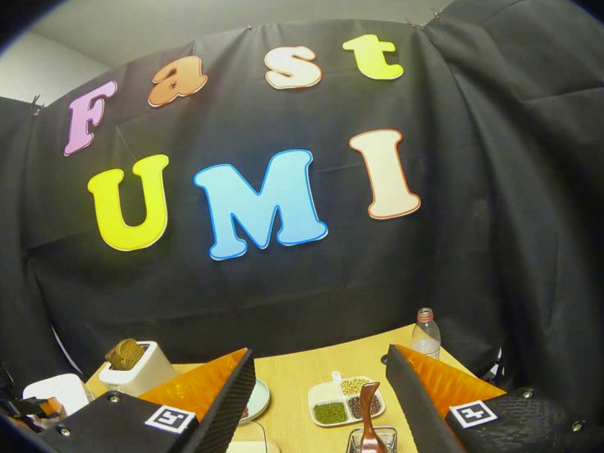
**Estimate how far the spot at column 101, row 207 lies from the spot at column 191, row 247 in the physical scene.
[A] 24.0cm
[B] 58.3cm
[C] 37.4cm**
C

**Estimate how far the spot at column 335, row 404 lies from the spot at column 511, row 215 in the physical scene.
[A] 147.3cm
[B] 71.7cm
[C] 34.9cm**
B

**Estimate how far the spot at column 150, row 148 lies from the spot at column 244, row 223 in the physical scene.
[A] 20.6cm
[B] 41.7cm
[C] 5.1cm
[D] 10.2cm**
B

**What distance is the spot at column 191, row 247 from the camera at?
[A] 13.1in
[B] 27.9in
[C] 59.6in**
B

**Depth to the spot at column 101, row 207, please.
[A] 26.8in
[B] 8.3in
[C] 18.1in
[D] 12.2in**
A

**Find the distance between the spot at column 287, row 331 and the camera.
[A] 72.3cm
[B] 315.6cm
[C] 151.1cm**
A

